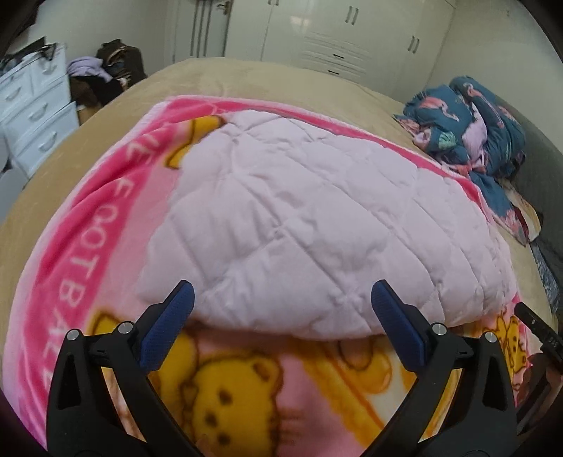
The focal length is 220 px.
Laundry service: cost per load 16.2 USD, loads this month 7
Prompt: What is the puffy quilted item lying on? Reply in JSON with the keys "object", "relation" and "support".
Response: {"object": "puffy quilted item", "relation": "on", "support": "pink and yellow cartoon-print blanket"}

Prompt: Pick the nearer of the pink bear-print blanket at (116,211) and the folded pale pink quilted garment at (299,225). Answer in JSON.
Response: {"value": "folded pale pink quilted garment"}

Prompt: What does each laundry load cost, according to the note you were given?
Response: Each laundry load costs 16.2 USD.

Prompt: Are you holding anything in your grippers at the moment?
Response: No, neither of my grippers appears to be holding anything.

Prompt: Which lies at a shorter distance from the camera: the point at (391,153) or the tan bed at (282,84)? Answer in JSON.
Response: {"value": "point at (391,153)"}

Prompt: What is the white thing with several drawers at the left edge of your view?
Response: A drawer unit

